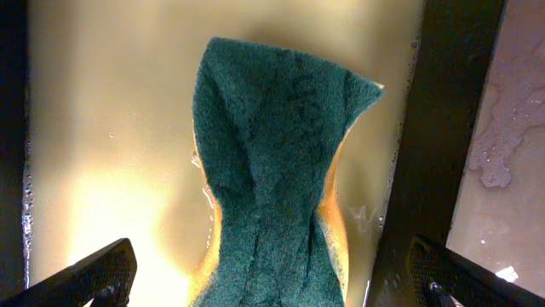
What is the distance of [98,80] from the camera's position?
0.125 m

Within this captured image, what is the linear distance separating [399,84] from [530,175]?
0.077 m

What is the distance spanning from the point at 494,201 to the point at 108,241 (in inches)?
7.44

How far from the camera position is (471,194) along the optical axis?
0.434 ft

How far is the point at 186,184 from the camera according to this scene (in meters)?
0.130

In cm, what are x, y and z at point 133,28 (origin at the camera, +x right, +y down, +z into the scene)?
(-6.3, -5.7, 12.4)

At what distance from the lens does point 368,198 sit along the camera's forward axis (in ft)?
0.428

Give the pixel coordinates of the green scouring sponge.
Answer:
(272, 170)

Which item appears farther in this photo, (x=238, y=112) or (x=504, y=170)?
(x=504, y=170)

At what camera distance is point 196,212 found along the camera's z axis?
132 mm

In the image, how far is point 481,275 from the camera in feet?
0.225

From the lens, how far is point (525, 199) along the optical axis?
5.20 inches

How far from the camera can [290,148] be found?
102mm

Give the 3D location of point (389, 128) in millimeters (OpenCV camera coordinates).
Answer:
(54, -12, 127)

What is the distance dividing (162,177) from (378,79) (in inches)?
4.32

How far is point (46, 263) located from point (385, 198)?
169mm

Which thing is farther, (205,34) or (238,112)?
(205,34)

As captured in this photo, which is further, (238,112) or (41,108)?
(41,108)
